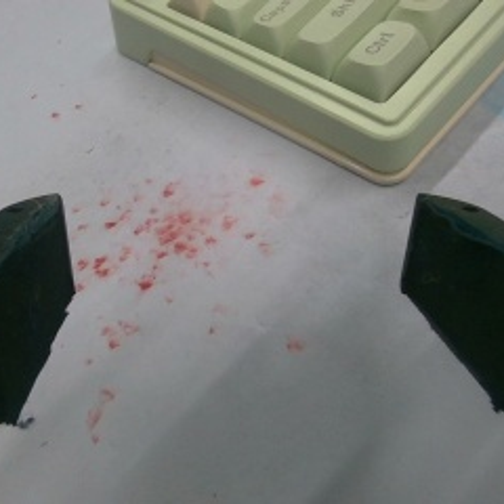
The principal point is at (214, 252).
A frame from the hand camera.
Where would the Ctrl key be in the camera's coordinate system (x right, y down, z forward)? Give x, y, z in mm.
(46, -53, 123)
